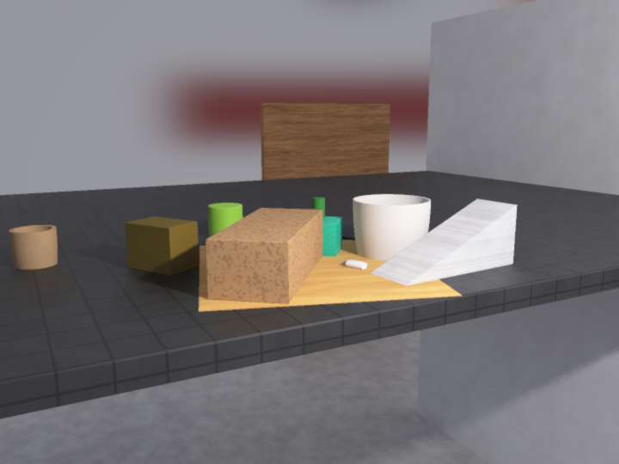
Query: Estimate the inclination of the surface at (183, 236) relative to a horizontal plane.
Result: 90°
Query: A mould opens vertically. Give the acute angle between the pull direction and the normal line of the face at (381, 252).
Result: 81°
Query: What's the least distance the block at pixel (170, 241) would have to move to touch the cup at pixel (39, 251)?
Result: 98 millimetres
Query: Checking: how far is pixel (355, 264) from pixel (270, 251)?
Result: 171 millimetres
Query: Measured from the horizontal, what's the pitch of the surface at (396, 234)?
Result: 85°
